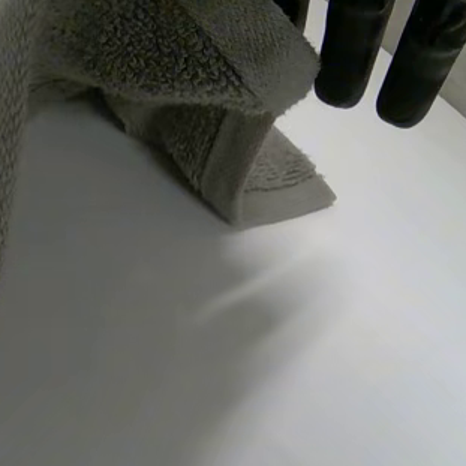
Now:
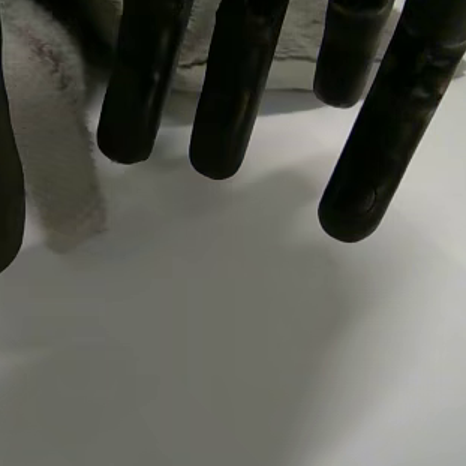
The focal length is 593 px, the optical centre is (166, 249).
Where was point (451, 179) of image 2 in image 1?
[307, 348]
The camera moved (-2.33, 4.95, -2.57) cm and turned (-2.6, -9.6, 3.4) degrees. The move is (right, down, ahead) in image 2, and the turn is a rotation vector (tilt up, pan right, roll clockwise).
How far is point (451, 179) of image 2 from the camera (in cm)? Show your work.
Same point in image 1: (307, 348)
Lens distortion: small
Corrected for the turn = (307, 348) rotated by (2.6, 9.6, -3.4) degrees = (421, 313)
Disparity in y = 313 - 179 = 134 px
Pixels from centre = 313 - 249 = 64 px
Depth = (focal length * move down - pixels from centre * move ahead) / disparity = (593 * 4.95 - 64 * (-2.57)) / 134 = (2935.35 - (-164.48)) / 134 = 3099.83 / 134 = 23.1 cm
